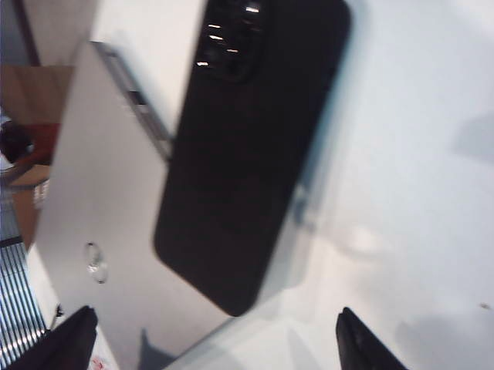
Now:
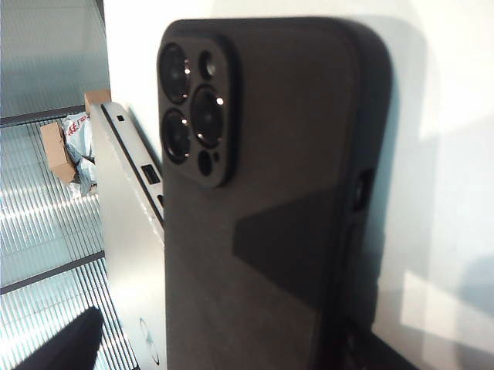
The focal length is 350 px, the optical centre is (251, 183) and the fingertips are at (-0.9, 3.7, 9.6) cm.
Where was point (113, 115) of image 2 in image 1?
[105, 52]
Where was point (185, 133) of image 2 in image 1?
[218, 49]
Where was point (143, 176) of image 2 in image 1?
[131, 99]
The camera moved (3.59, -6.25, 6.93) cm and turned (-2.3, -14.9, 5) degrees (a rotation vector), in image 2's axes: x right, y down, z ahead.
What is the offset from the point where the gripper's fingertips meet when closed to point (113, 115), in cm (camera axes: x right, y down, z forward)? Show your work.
Same point in image 1: (105, 52)
Lens distortion: small
With the camera's turn undone = (105, 52) rotated by (2.3, 14.9, -5) degrees = (191, 55)
Disparity in x = 191 - 113 = 78 px
Pixels from centre = 191 - 251 = -60 px
Depth = (focal length * move right - pixels from centre * move ahead) / disparity = (350 * 3.59 - (-60) * 6.93) / 78 = (1256.5 - (-415.8)) / 78 = 1672.3 / 78 = 21.4 cm
Right of the camera = (x - centre x) * depth / focal length = (113 - 251) * 21.4 / 350 = -8.4 cm
Down from the camera = (y - centre y) * depth / focal length = (115 - 183) * 21.4 / 350 = -4.2 cm
Offset = (right, down, depth) - fingertips = (-8.4, -4.2, 21.4) - (-0.9, 3.7, 9.6) = (-7.5, -7.9, 11.8) cm
Would the fingertips close on that exact spot? no
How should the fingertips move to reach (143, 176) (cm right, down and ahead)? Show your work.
Same point in image 1: (131, 99)
Lens distortion: small
With the camera's turn undone = (131, 99) rotated by (2.3, 14.9, -5) degrees = (219, 95)
Disparity in y = 95 - 176 = -81 px
Pixels from centre = 95 - 183 = -88 px
Depth = (focal length * move down - pixels from centre * move ahead) / disparity = (350 * (-6.25) - (-88) * 6.93) / (-81) = (-2187.5 - (-609.84)) / (-81) = -1577.66 / (-81) = 19.5 cm
Right of the camera = (x - centre x) * depth / focal length = (143 - 251) * 19.5 / 350 = -6.0 cm
Down from the camera = (y - centre y) * depth / focal length = (176 - 183) * 19.5 / 350 = -0.4 cm
Offset = (right, down, depth) - fingertips = (-6.0, -0.4, 19.5) - (-0.9, 3.7, 9.6) = (-5.1, -4.1, 9.9) cm
Would the fingertips close on that exact spot? no
